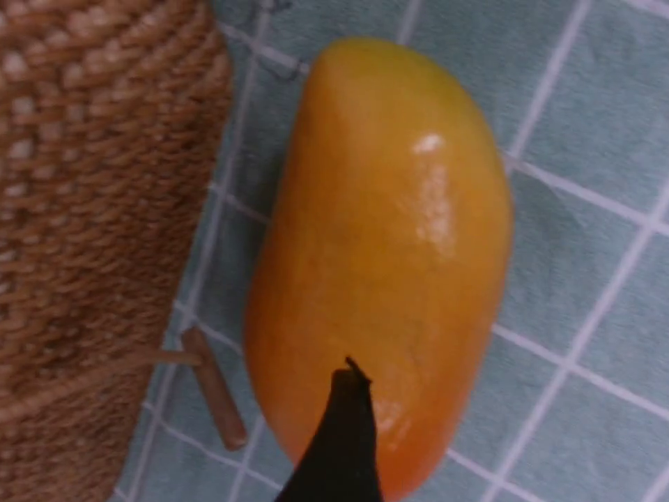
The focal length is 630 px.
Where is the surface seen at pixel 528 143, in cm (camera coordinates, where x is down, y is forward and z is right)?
(-2.9, 17.4, 5.3)

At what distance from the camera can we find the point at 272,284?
15.3 cm

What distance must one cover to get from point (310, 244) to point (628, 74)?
9.2 cm

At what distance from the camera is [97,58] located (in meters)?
0.128

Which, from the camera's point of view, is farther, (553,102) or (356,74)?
(553,102)

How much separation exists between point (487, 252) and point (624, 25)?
0.071 m

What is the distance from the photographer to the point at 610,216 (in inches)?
6.79

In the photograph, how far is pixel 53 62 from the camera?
11.8 centimetres

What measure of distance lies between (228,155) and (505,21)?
9.0 cm

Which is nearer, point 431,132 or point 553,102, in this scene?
point 431,132

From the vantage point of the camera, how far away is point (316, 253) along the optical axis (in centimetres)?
14.3

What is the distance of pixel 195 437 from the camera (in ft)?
0.765

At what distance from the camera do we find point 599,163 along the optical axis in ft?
0.558

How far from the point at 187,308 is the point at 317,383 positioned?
8.5 centimetres

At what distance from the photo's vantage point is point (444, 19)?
172 millimetres

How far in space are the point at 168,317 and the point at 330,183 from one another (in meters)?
0.102

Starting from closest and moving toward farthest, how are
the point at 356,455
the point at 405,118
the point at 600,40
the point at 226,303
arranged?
the point at 356,455 < the point at 405,118 < the point at 600,40 < the point at 226,303

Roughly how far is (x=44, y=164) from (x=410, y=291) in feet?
0.265

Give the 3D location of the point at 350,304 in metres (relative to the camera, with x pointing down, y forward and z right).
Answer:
(0.012, 0.142, 0.004)

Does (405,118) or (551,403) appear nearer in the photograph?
(405,118)

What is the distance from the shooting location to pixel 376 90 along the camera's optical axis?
0.441 ft

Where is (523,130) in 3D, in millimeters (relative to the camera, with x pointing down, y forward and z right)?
(-33, 174, 51)

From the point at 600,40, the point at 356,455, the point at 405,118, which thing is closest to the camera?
the point at 356,455
